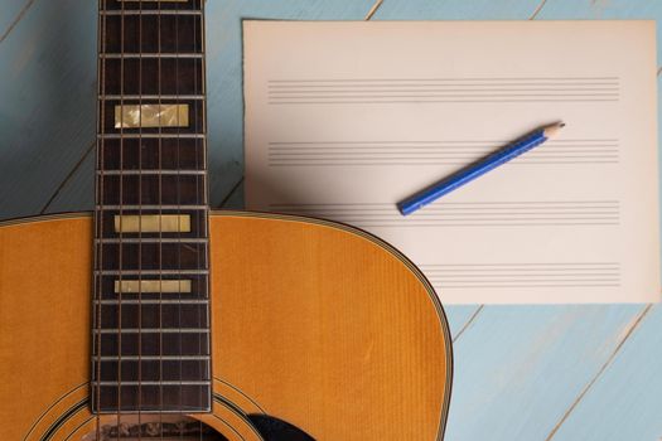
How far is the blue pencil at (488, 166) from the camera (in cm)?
92.6
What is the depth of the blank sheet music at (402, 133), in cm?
93.3
